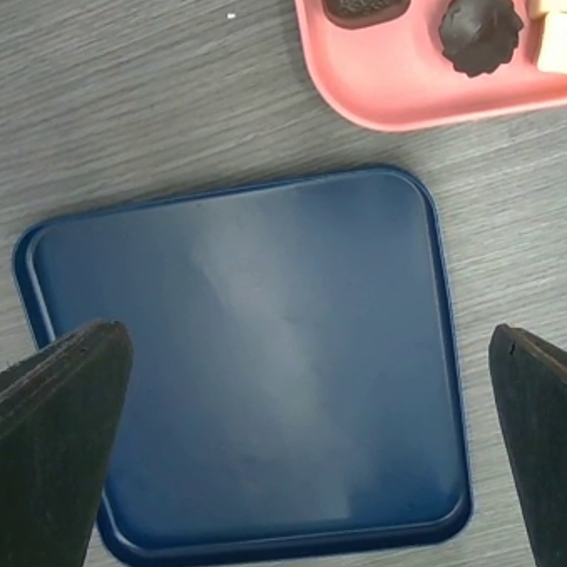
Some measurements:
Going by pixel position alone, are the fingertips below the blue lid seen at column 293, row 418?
No.
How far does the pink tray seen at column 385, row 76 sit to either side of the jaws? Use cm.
Just about 2.9 cm right.
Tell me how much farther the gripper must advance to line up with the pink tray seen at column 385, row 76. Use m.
About 0.137 m.
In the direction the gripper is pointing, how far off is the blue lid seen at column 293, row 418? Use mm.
Around 57 mm forward.
